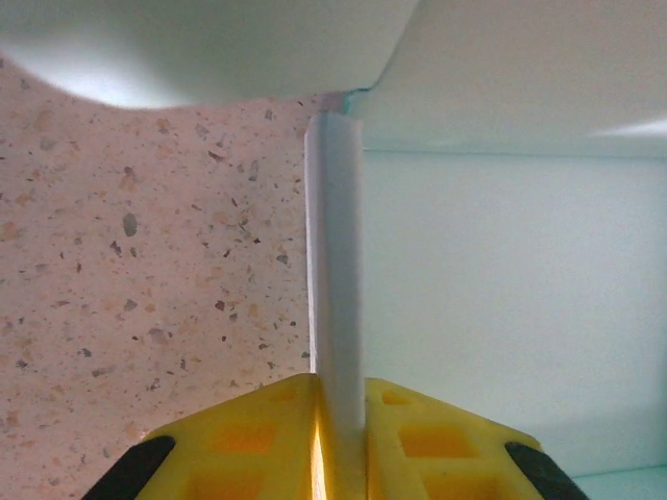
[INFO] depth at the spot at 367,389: 0.081 m
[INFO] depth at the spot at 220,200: 0.102 m
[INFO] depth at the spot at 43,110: 0.093 m
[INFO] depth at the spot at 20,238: 0.095 m
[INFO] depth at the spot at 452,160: 0.111 m
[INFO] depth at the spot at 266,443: 0.070 m
